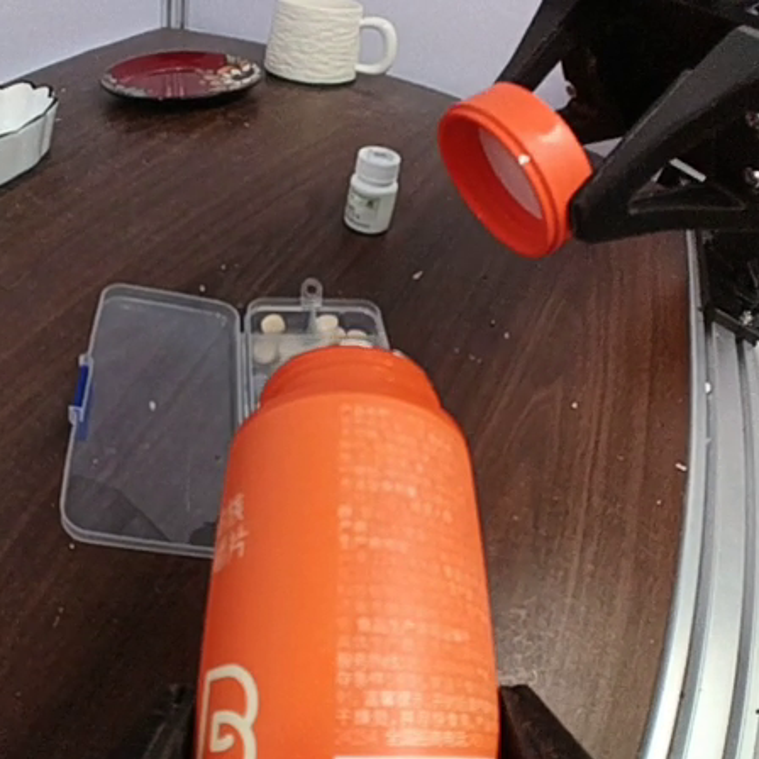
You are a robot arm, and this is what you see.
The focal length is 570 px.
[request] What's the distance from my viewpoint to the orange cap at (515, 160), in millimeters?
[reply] Maybe 130 mm.
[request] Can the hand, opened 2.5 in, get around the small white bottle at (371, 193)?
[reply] Yes
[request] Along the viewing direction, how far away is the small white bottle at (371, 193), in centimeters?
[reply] The camera is 32.3 cm from the small white bottle at (371, 193).
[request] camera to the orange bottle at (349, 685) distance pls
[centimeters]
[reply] About 7.1 cm.
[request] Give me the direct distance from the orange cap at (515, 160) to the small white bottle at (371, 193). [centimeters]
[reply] roughly 20.7 cm
